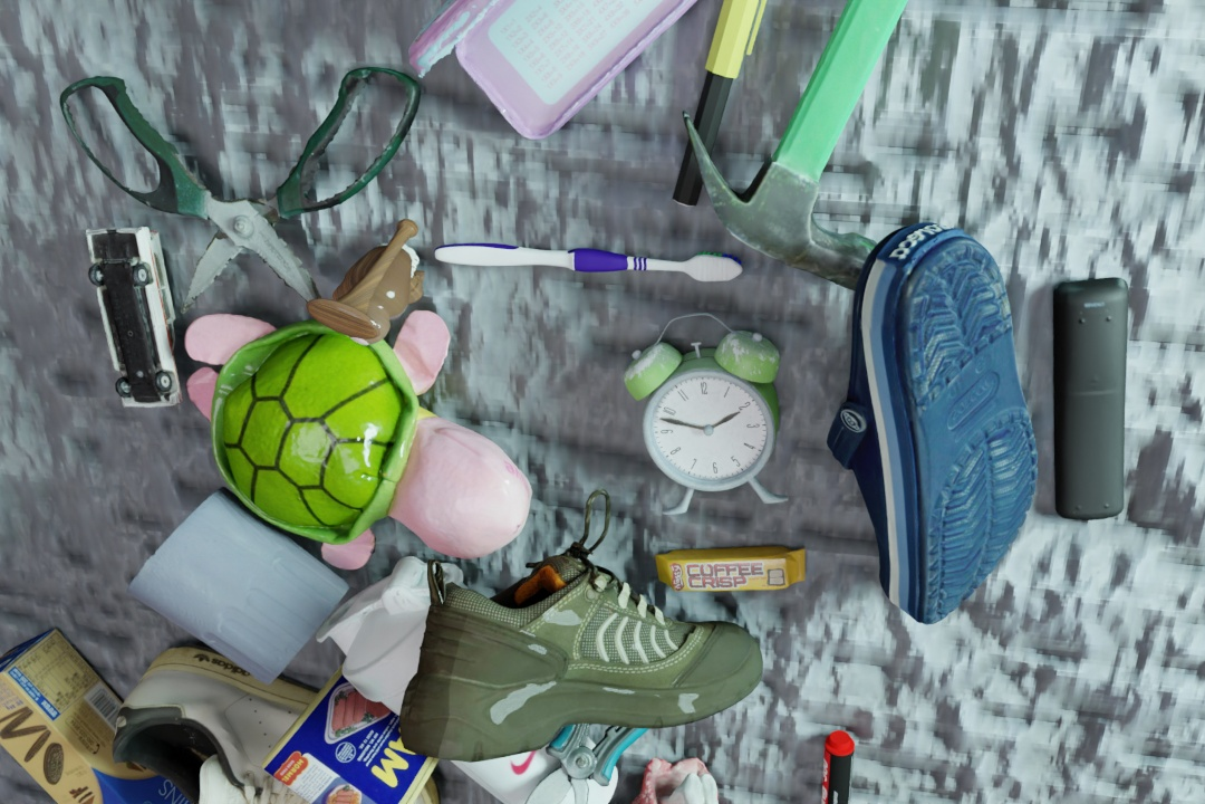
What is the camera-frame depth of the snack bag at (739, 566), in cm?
67.4
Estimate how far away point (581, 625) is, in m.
0.582
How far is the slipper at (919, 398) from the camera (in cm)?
58.3
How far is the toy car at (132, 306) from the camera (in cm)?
64.3
